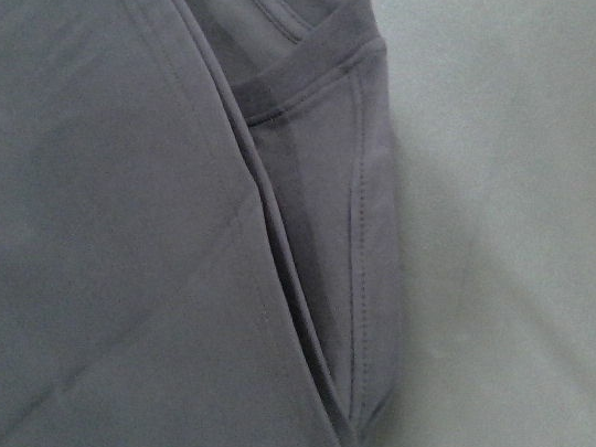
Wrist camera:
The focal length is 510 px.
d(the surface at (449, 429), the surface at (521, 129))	12.3 centimeters.
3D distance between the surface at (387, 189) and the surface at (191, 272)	8.8 centimeters.
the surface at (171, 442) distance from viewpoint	21.0 centimeters.
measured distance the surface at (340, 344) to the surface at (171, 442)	8.3 centimeters.
